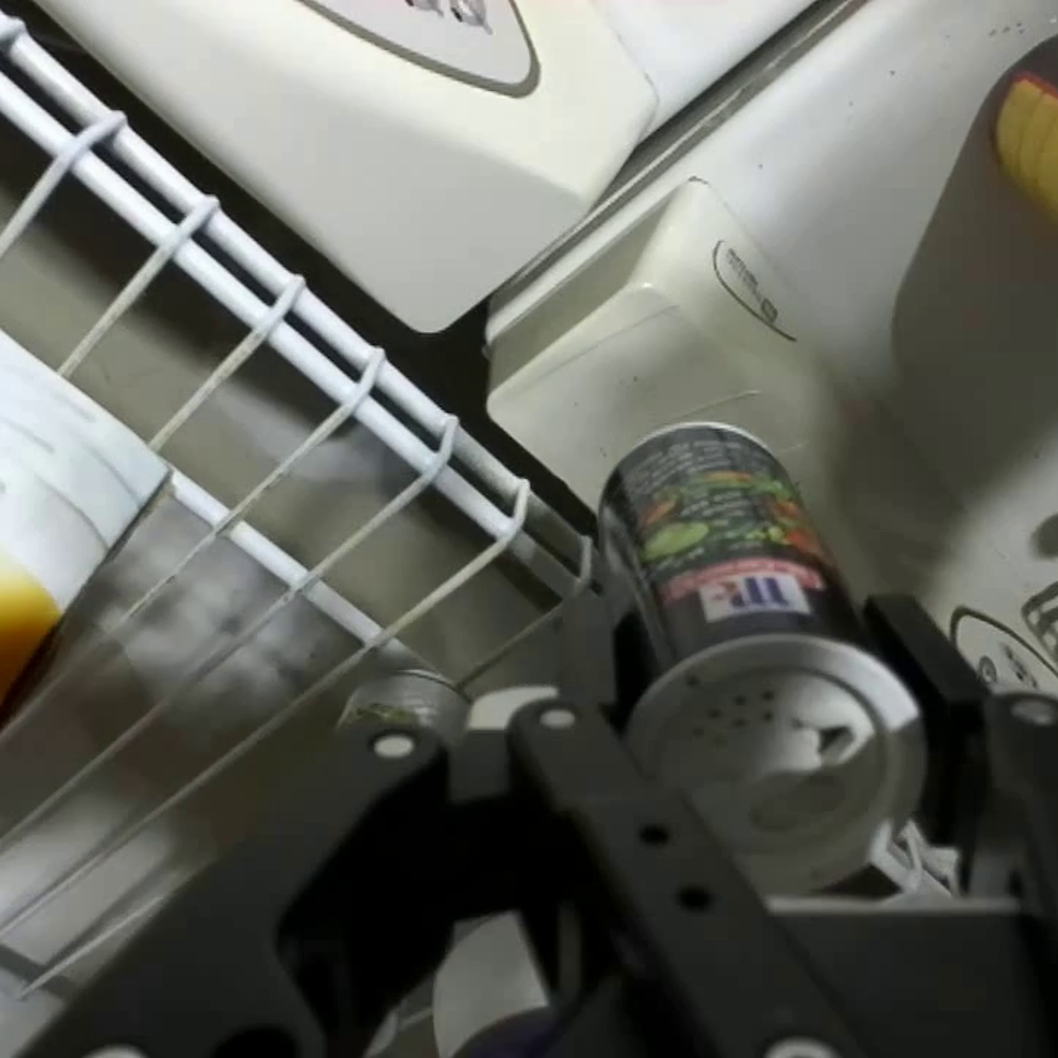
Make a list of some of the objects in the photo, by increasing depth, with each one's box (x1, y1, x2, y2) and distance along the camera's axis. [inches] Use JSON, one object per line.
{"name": "white plastic container", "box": [43, 0, 657, 331], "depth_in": 16.0}
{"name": "white plastic container", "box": [488, 181, 864, 579], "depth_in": 18.7}

